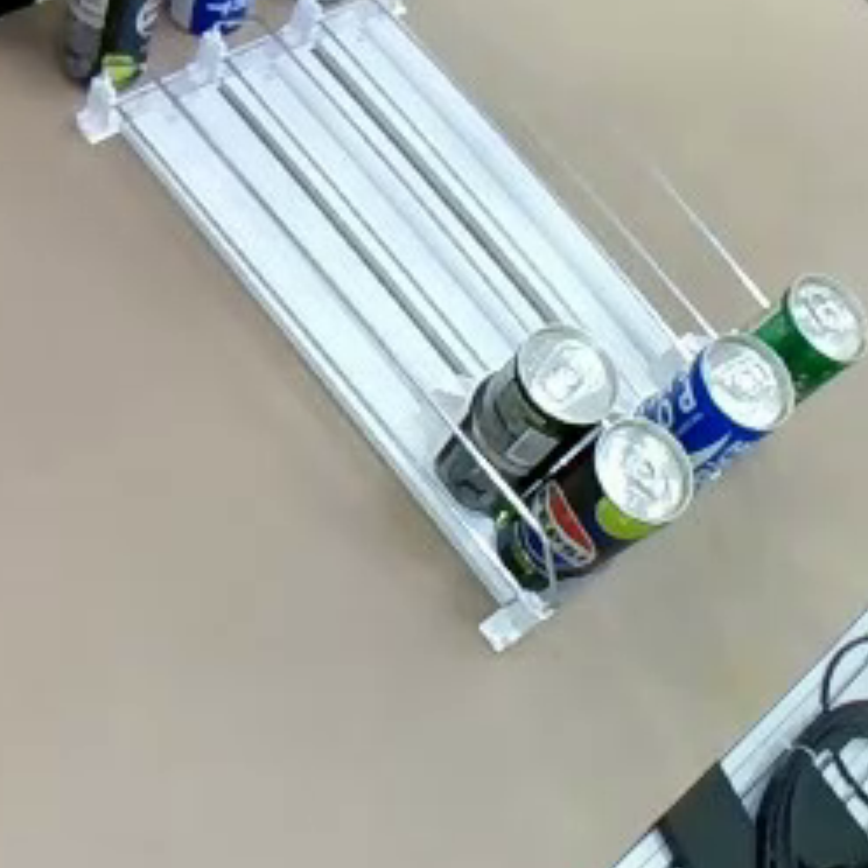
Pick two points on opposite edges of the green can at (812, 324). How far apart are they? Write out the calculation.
True span: about 4.8 cm
Edges: (789, 290), (843, 368)
Apparent span = sqrt((843 - 789)^2 + (368 - 290)^2) = 95 px
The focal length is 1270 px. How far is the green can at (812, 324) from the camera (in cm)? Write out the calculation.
Distance = focal length * true span / apparent span = 1270 * 4.8 / 95 = 64.2 cm
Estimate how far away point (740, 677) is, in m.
0.705
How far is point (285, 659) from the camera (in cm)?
61.6
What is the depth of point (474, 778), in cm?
63.2
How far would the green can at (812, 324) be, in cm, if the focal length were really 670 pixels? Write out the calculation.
Distance = focal length * true span / apparent span = 670 * 4.8 / 95 = 33.9 cm
